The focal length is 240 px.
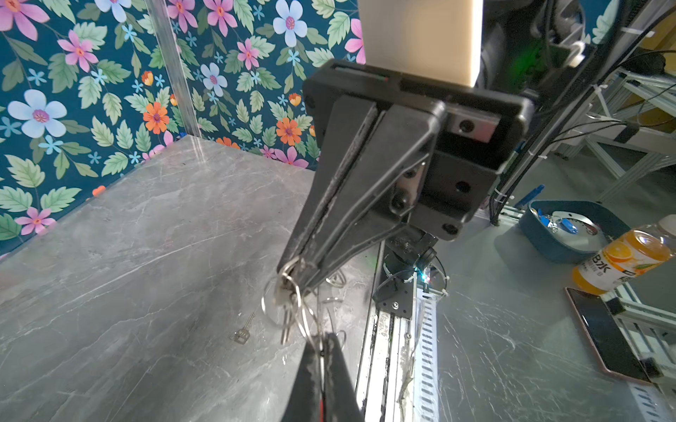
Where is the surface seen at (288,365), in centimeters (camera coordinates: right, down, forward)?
(-5.9, 23.6, 39.1)

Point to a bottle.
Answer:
(621, 259)

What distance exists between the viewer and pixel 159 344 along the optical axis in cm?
39.2

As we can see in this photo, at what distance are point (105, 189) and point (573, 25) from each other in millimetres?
877

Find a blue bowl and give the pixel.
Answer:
(570,234)

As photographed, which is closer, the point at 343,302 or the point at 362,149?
the point at 362,149

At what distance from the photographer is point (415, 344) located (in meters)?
0.429

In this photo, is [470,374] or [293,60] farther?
[293,60]

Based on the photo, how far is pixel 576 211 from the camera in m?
0.646

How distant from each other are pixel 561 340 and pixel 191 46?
1.108m

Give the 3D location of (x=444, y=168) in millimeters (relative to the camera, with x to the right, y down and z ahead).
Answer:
(57, -20, 112)

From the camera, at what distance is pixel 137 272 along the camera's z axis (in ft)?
1.540

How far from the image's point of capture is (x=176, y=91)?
2.492 ft

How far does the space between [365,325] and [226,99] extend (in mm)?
734

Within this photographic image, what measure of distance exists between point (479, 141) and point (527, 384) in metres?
0.511

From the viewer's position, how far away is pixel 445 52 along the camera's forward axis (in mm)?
93

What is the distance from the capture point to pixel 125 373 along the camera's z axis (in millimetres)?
362

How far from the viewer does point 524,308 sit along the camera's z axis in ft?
1.623

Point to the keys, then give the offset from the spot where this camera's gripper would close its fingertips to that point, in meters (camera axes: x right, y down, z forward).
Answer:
(286, 295), offset (-0.014, -0.020, -0.001)

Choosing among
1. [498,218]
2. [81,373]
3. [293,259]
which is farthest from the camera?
[498,218]
